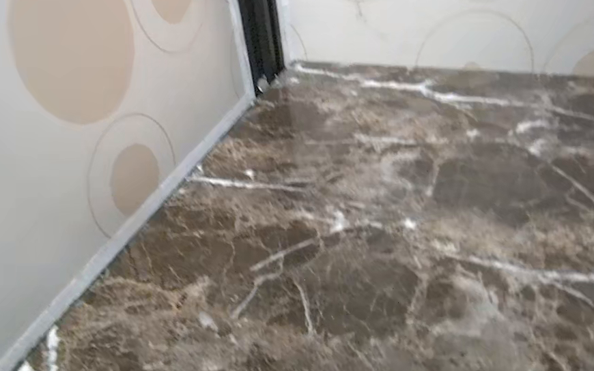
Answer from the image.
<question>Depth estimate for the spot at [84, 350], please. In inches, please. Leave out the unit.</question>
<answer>9.3</answer>
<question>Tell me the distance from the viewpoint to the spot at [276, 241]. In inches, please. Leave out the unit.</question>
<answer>11.2</answer>
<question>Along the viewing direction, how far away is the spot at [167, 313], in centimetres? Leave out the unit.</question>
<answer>24.9</answer>
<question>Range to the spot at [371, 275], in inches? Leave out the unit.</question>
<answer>10.0</answer>
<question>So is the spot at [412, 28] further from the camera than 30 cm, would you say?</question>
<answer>yes</answer>
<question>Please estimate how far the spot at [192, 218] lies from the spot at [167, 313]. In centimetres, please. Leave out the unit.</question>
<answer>7.7</answer>
